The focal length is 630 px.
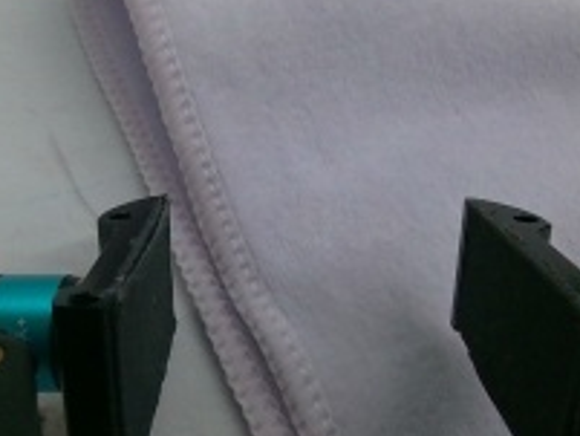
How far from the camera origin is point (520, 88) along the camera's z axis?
0.508 feet

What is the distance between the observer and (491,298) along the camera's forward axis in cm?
8.8

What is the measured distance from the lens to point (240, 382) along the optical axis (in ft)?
0.334

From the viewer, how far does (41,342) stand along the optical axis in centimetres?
7.1

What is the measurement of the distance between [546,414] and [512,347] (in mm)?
10

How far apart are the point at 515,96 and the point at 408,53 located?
0.097 ft

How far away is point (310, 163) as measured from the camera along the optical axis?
0.114 meters

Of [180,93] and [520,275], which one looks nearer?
[520,275]

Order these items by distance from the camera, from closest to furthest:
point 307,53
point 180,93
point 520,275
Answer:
1. point 520,275
2. point 180,93
3. point 307,53

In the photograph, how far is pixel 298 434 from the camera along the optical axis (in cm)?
10.1

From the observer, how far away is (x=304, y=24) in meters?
0.133

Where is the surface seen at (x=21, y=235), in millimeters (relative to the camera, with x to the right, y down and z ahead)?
(-48, 3, 109)

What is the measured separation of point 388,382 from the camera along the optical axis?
0.308 ft

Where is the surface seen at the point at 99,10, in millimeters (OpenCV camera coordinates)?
(-38, -42, 123)

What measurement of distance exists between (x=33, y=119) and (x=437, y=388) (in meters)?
0.091

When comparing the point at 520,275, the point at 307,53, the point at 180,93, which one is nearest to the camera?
the point at 520,275

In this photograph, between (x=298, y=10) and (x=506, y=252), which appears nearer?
(x=506, y=252)

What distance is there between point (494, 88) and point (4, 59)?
0.364 ft

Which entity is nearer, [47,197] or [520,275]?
[520,275]

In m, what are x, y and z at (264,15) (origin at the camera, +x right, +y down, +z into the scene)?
(-0.006, -0.042, 0.129)

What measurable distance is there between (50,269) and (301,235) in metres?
0.044

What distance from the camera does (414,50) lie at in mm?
144

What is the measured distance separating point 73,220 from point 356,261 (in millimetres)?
52
